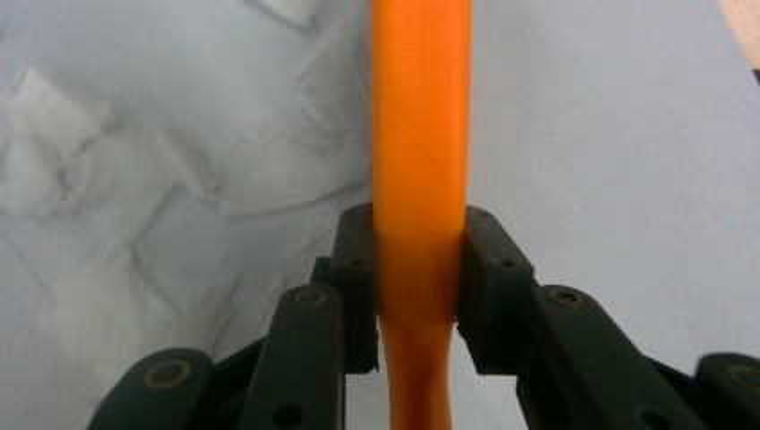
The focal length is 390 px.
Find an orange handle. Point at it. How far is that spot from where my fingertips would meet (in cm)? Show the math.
Where the fingertips would meet: at (410, 237), depth ≈ 11.2 cm
Orange handle: at (420, 27), depth ≈ 7.8 cm
Forward = object depth - fingertip depth = 7.8 - 11.2 = -3.4 cm
Right of the fingertips ≈ -0.1 cm
Down from the fingertips ≈ -4.4 cm
Total distance = √(forward² + right² + down²) = √((-3.4)² + (-0.1)² + (-4.4)²) = 5.6 cm
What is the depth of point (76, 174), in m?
0.131
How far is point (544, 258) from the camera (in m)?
0.166
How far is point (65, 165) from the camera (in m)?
0.130
